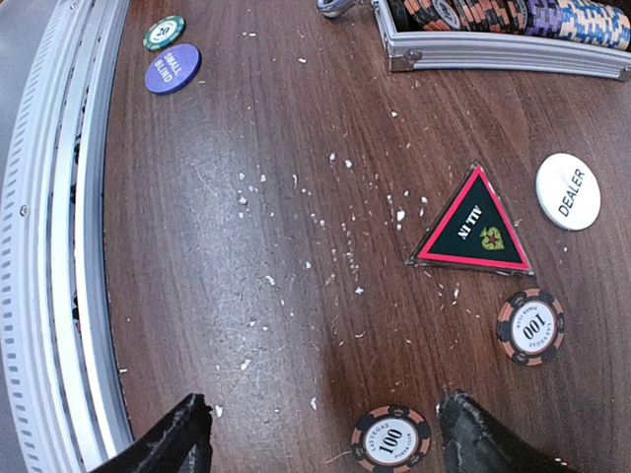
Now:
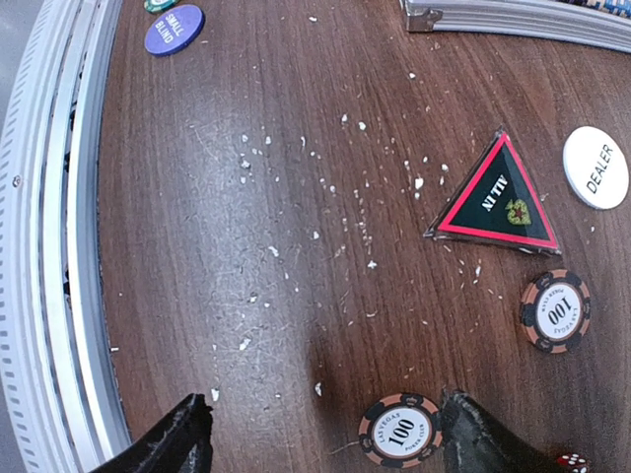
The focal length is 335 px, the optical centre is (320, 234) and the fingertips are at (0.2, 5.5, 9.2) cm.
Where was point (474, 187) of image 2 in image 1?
[451, 217]
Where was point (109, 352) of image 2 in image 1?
[118, 373]
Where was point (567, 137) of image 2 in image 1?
[540, 164]
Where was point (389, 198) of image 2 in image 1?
[374, 230]
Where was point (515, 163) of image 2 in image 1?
[488, 193]
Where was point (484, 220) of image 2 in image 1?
[460, 247]
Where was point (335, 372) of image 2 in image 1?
[328, 388]
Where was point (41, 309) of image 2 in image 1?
[50, 333]
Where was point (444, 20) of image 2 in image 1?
[423, 59]
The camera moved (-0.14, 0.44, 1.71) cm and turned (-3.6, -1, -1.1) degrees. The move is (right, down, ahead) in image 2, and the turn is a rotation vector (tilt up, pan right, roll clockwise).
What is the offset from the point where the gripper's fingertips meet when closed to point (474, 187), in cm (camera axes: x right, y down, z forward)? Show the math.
Match in image 1: (451, 217)
Lens distortion: too large to triangulate
Estimated depth ~ 13.8 cm
Right of the camera ~ 6.9 cm
Down from the camera ~ -2.1 cm
Offset = (right, down, depth) - fingertips = (6.9, -2.1, 13.8) - (0.2, 5.5, 9.2) = (6.7, -7.6, 4.6) cm
Is that point where the fingertips would close? no
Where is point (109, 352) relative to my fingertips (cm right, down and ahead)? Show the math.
Match in image 1: (118, 373)
Lens distortion: too large to triangulate
Estimated depth ~ 16.2 cm
Right of the camera ~ -12.4 cm
Down from the camera ~ 7.0 cm
Offset = (right, down, depth) - fingertips = (-12.4, 7.0, 16.2) - (0.2, 5.5, 9.2) = (-12.6, 1.5, 7.0) cm
Is that point where the fingertips would close? no
